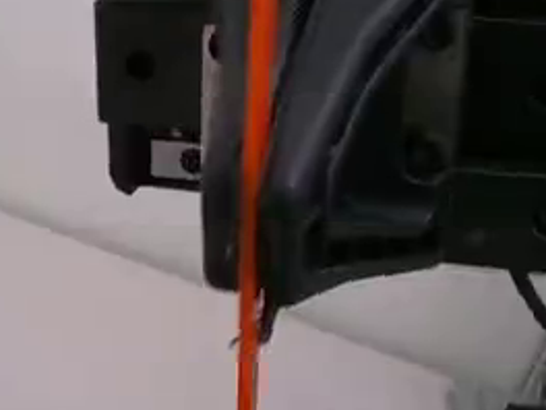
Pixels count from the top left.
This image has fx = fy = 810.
How far into the scene is pixel [420, 348], counting from the camera? Measure in cm.
Answer:
102.1 cm
How far into the scene is pixel [158, 235], counting from the camera? Measure in cm.
Answer:
101.4 cm
How far into the scene is pixel [139, 185], counting from the camera? Measure in cm.
Answer:
18.2 cm
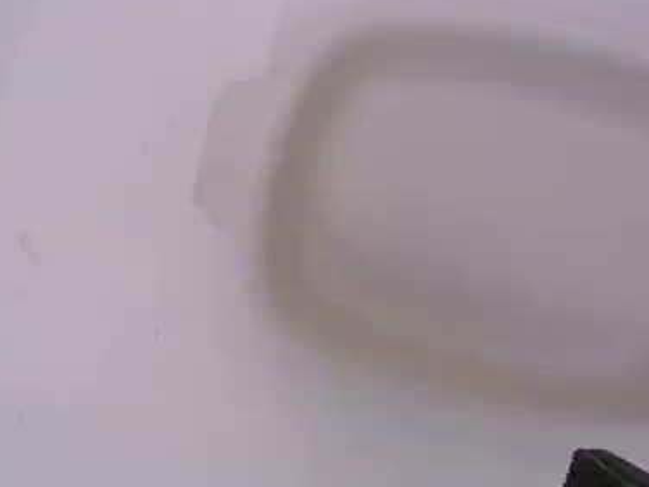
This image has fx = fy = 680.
How far into the scene is the container located at [511, 213], counting from the camera? Measure in cm.
Answer:
29.3 cm
How far into the scene is pixel [330, 64], counting from the camera? Measure in cm.
Answer:
29.8 cm
How far into the scene is pixel [510, 323], counting from the camera? Measure in cm.
Answer:
29.2 cm
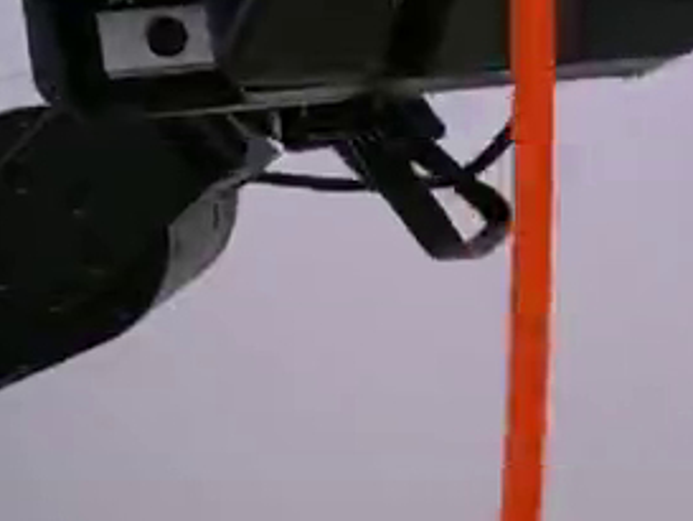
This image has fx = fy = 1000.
How far into the scene is pixel [224, 146], counting from the camera? Measure in cm.
Answer:
24.5 cm
How far into the scene is pixel [92, 275], counting from the camera? Measure in cm.
Answer:
23.4 cm
How far into the scene is pixel [272, 392], counting from the camera? Measure in cm.
Answer:
81.5 cm
